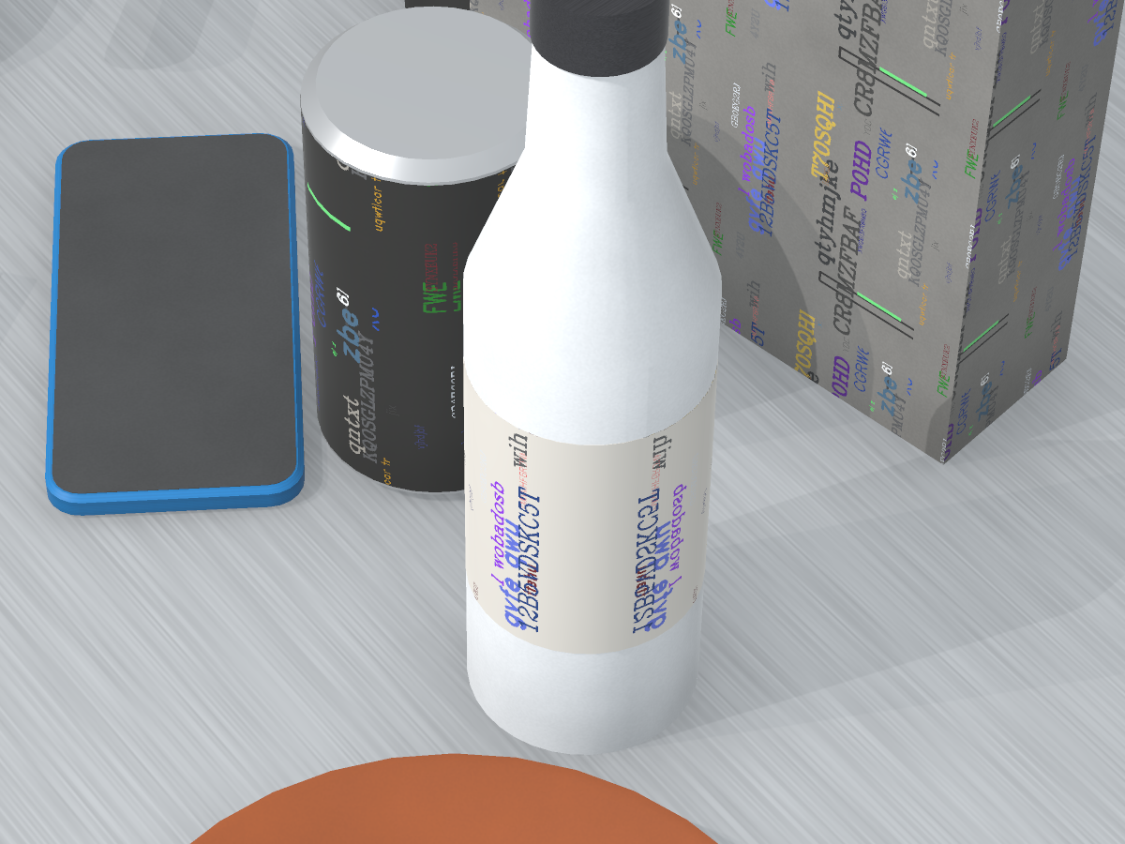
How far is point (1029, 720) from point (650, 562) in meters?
0.12

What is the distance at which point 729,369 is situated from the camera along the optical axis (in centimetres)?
101.3

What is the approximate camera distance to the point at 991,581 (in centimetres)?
96.1

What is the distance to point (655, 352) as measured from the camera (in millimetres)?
820

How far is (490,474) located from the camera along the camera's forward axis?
859mm

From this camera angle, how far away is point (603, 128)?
2.574ft

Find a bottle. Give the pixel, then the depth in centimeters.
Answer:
[589, 399], 82.5 centimeters

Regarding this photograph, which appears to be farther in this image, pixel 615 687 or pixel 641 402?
pixel 615 687

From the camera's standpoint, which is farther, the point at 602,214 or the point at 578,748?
the point at 578,748

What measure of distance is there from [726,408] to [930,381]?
0.06 m

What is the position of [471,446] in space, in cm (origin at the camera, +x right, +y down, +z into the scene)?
(-2.2, 0.6, 86.5)

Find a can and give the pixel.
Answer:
[403, 227]

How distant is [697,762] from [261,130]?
0.874 ft

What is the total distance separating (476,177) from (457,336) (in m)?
0.05

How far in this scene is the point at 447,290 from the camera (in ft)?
3.01

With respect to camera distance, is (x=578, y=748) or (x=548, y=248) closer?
(x=548, y=248)

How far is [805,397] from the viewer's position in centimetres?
100.6

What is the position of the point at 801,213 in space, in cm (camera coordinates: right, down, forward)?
(6.4, -5.6, 97.1)

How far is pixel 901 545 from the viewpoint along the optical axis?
38.16 inches
